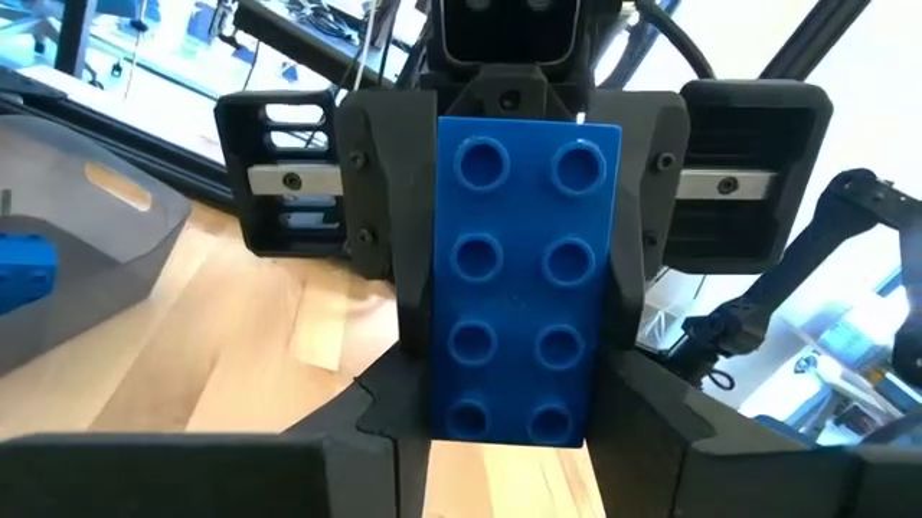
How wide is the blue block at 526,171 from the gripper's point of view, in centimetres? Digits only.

3

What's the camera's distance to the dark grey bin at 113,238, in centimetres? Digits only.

38

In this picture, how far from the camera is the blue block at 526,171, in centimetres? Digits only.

9

